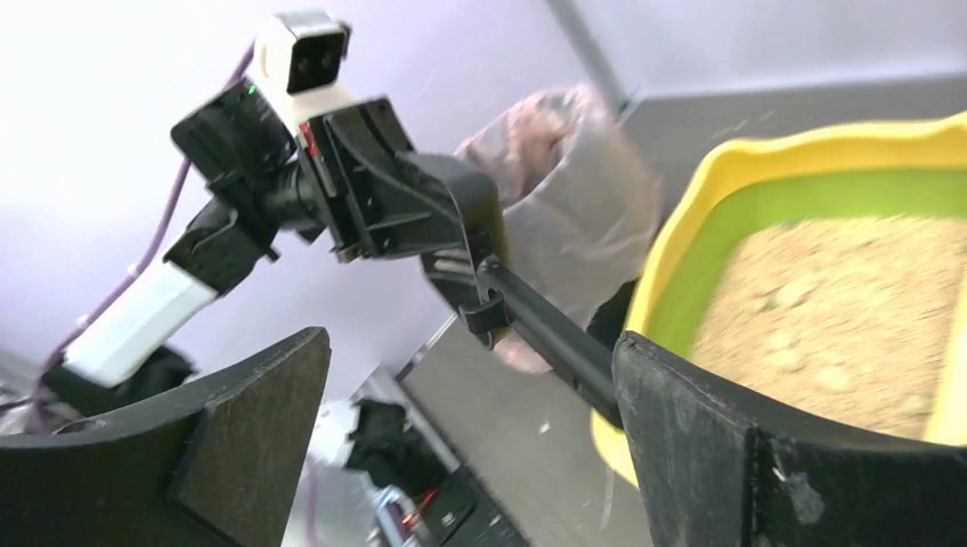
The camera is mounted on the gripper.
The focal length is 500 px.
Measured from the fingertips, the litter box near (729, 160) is 44 cm away.
